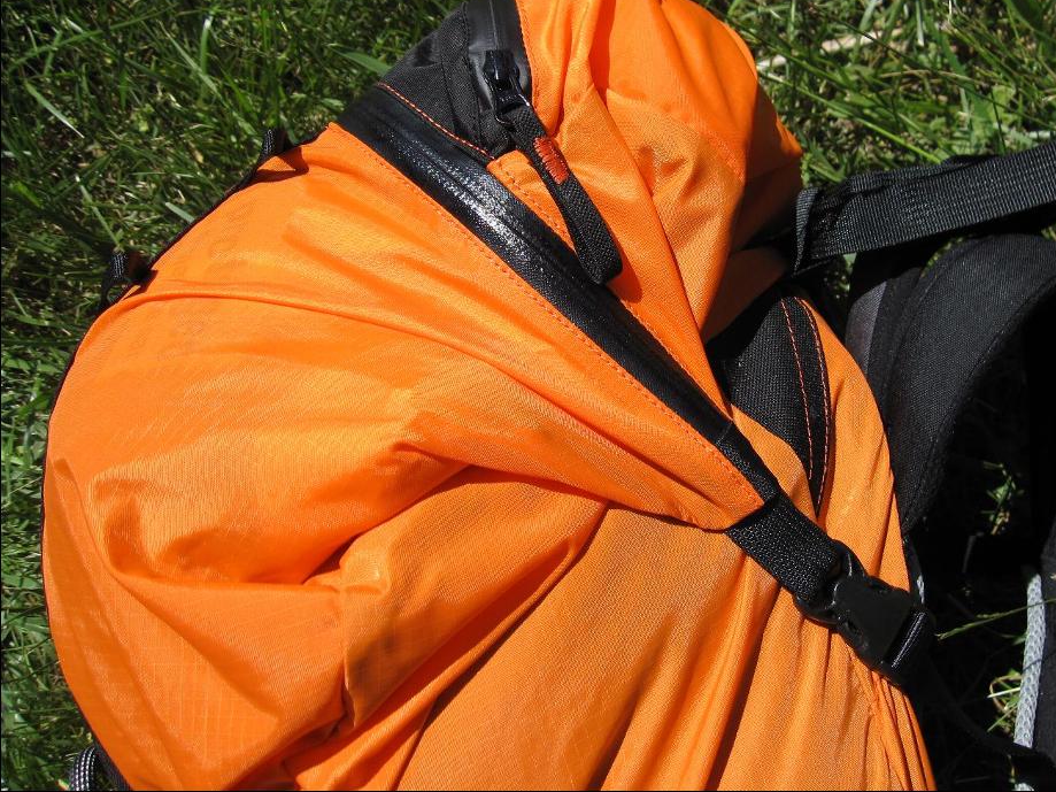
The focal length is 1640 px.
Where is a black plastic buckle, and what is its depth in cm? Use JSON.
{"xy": [875, 619], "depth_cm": 62.6}
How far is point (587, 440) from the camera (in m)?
0.593
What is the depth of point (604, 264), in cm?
61.1
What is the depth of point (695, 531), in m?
0.613
